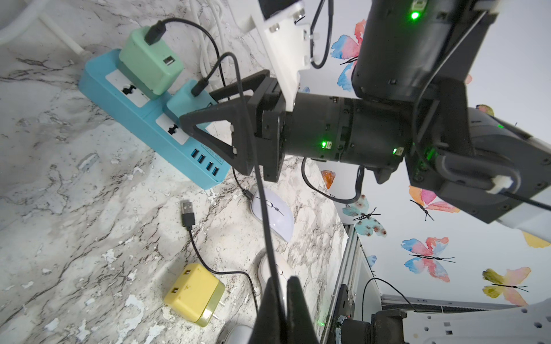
<question>Assuming the axes x right, y down, z forward, what is the location of the blue power strip in inches relative to the camera?</question>
<answer>(-5.2, -2.2, 7.7)</answer>
<question>Determine the 3D coordinates of the yellow charger in the camera frame, defined as x right, y down, z forward, and express them in inches.</question>
<answer>(-3.3, 4.5, 7.6)</answer>
